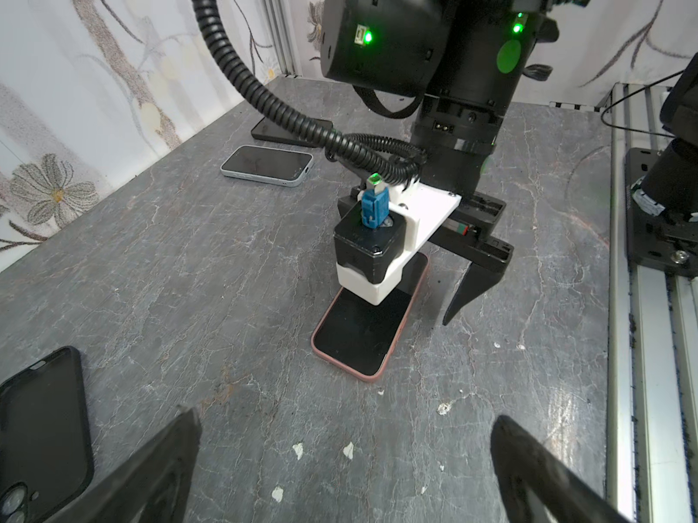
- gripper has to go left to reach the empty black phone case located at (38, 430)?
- Yep.
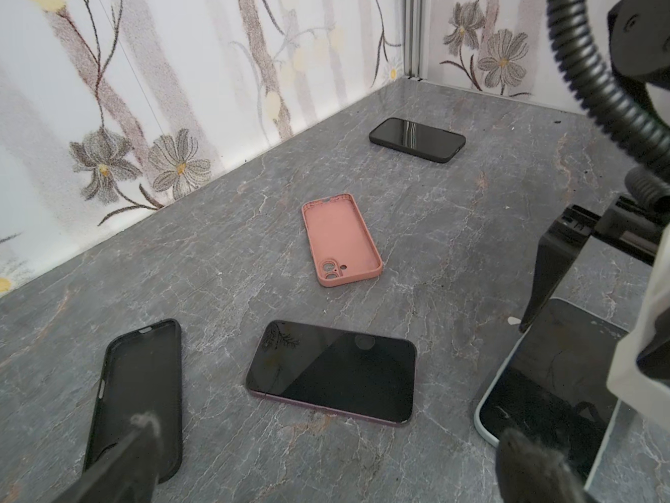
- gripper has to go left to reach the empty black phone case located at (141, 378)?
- Yep.
